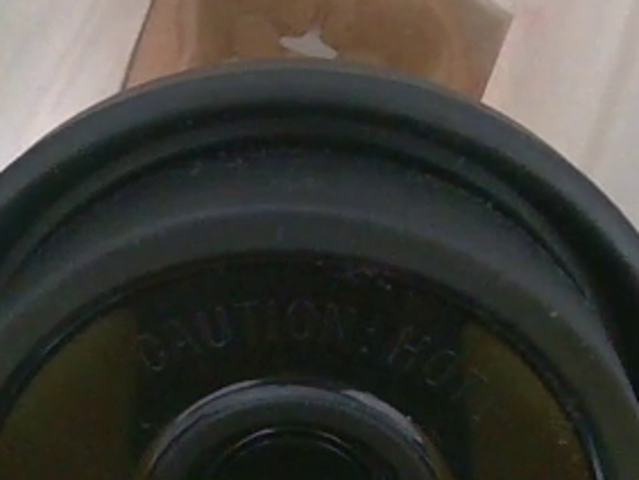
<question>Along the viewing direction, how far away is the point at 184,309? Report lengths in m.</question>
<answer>0.076 meters.</answer>
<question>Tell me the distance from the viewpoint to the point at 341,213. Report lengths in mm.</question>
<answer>73 millimeters.</answer>
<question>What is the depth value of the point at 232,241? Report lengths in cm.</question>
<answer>7.3 centimeters.</answer>
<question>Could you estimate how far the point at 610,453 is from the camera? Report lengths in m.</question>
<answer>0.080 meters.</answer>
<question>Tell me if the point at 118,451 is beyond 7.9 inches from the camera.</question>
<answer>No.</answer>
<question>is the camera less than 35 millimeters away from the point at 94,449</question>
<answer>No.</answer>
